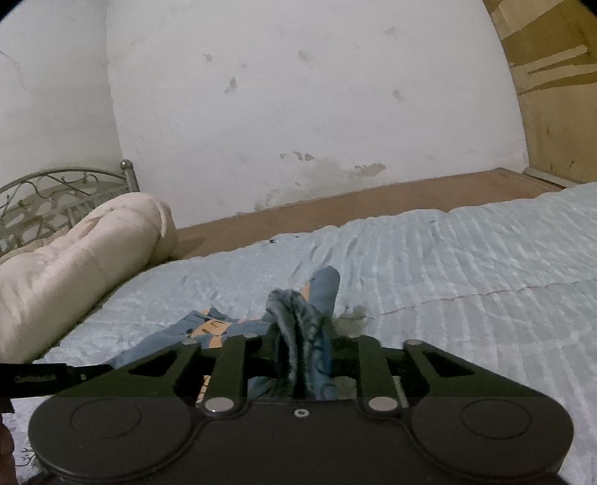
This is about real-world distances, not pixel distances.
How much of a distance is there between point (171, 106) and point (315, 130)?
35.35 inches

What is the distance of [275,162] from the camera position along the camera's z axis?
1329mm

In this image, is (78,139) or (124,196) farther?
(78,139)

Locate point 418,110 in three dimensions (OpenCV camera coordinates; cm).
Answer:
(51.3, -64.2, 103.2)

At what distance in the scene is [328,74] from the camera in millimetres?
1078

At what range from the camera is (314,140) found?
4.035 feet

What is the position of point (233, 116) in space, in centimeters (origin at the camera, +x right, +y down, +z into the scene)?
(-35.4, -72.0, 128.6)

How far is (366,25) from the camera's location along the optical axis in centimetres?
92.5

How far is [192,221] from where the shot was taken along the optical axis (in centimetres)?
162.6

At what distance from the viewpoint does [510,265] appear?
0.229 meters

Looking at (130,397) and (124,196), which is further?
(124,196)

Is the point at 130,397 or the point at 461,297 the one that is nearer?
the point at 130,397

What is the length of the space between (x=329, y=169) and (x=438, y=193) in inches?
22.62

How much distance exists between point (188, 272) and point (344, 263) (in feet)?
1.078

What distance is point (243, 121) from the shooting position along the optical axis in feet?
4.203

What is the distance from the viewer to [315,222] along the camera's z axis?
0.878 m

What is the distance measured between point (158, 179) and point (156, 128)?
33.2 centimetres
